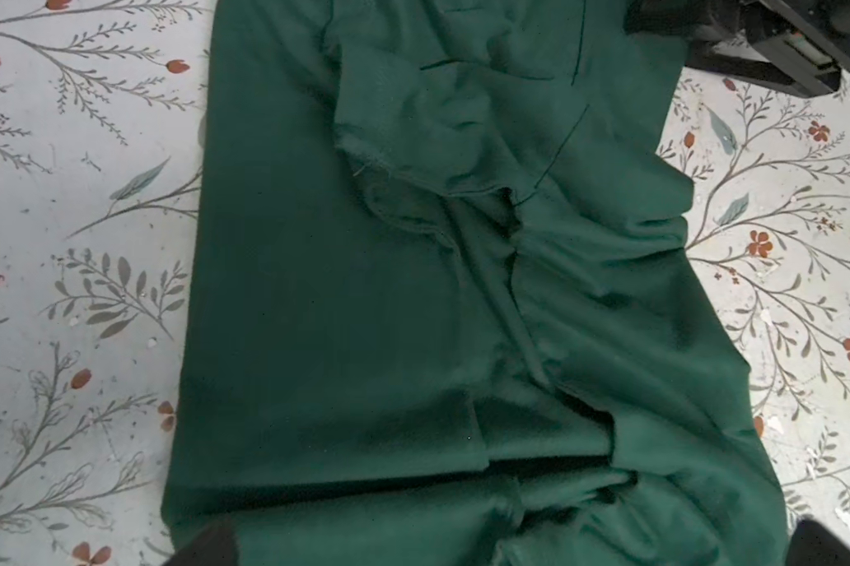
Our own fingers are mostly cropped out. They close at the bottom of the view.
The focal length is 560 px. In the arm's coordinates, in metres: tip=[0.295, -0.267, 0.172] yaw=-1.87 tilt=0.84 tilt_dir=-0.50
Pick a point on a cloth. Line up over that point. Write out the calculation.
Cloth: at (467, 442)
Where the gripper would land: (431, 504)
Gap right in the picture: about 0.013 m
Gap up in the picture: about 0.021 m
Picture right, in the arm's axes = (cos(yaw), sin(yaw)) = (cos(-1.87), sin(-1.87)) = (-0.295, -0.956)
Picture up, in the arm's axes = (-sin(yaw), cos(yaw)) = (0.956, -0.295)
Move = gap right * picture right + gap up * picture up = 0.013 * (-0.295, -0.956) + 0.021 * (0.956, -0.295) = (0.016, -0.019) m
New position = tip + move = (0.295, -0.267) + (0.016, -0.019) = (0.311, -0.286) m
Distance to move = sqrt(0.016^2 + (-0.019)^2) = 0.025 m
Lined up to begin with (within 0.02 m)? 0.025 >= 0.02, so no
